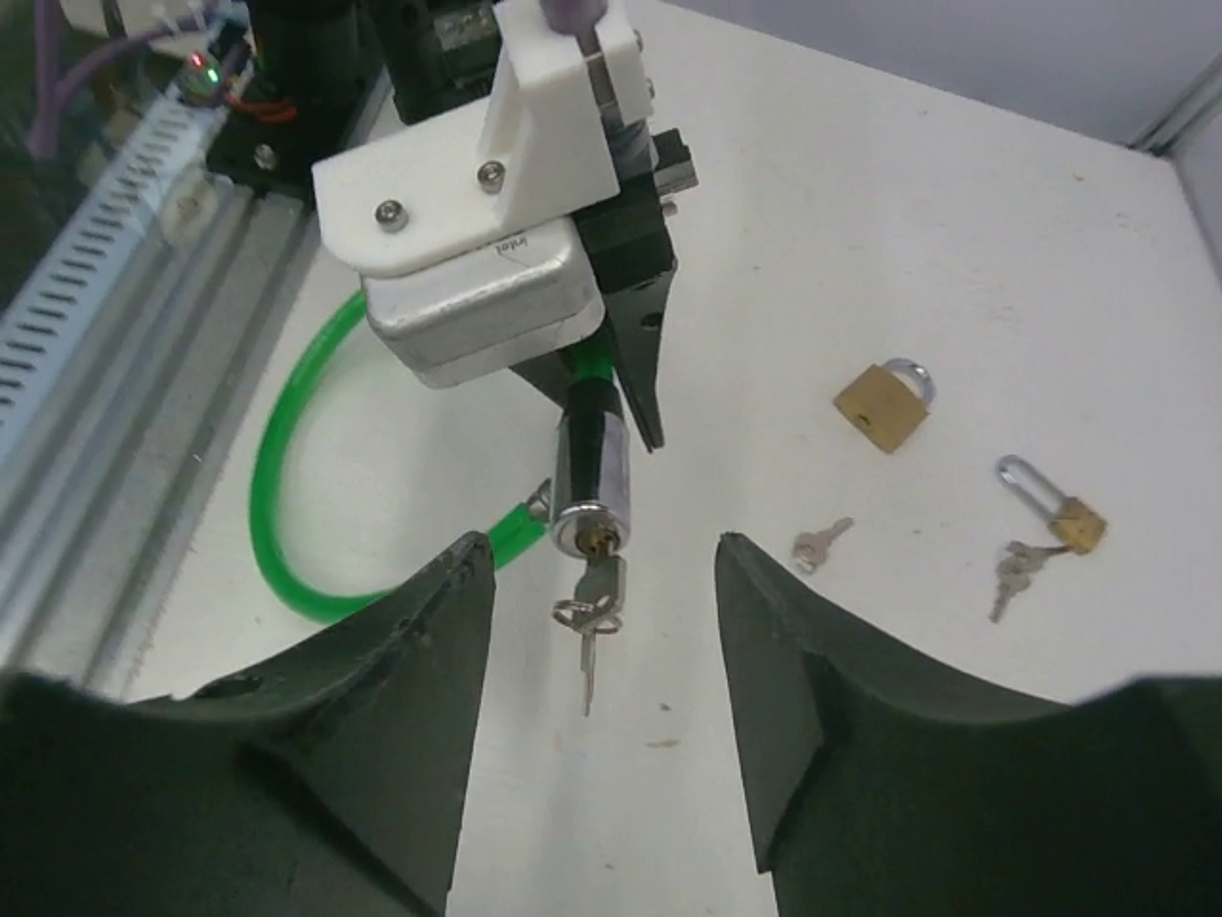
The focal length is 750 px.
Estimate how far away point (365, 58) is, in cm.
48.9
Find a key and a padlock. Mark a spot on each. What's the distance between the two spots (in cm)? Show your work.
Key: pixel (812, 545), depth ≈ 41.6 cm
Padlock: pixel (875, 402), depth ≈ 45.7 cm
Gap in the image plane ≈ 9.7 cm
Depth gap = 45.7 - 41.6 = 4.1 cm
Straight-line distance = sqrt(gap in the image plane^2 + depth gap^2) = sqrt(9.7^2 + 4.1^2) = 10.5 cm
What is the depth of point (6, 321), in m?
0.374
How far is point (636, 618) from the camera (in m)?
0.373
